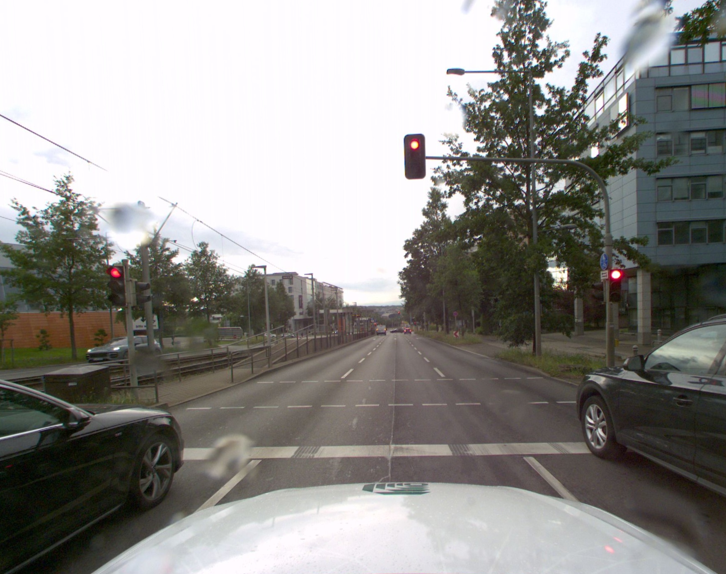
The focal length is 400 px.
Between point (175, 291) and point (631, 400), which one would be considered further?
point (175, 291)

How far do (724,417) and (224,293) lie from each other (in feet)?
182

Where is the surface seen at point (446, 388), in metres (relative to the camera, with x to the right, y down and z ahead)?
(2.18, 2.60, 10.12)

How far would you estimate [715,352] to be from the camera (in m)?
2.92

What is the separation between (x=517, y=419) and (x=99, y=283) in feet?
112

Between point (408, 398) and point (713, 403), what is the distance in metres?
6.44

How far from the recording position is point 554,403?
298 inches

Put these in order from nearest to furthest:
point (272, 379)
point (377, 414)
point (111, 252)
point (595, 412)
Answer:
point (595, 412), point (377, 414), point (272, 379), point (111, 252)

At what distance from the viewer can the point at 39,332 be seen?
44605 millimetres

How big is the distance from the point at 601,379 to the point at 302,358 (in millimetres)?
17723

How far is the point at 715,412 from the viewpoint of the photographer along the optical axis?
8.95 feet

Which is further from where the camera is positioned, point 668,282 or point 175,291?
point 175,291

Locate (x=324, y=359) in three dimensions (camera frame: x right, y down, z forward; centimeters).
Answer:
(-202, 390, 2158)

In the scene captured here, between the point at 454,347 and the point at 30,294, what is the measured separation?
101ft

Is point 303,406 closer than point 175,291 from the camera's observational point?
Yes

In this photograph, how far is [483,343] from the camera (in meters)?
34.7

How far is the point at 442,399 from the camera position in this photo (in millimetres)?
8378

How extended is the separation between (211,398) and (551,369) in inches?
403

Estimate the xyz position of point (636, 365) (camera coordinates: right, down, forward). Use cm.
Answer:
(268, 75, 370)

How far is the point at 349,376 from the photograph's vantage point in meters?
13.5

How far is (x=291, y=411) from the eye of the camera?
7575 millimetres

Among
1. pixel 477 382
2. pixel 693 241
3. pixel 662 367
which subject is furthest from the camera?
pixel 693 241

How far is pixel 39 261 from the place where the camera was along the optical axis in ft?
102
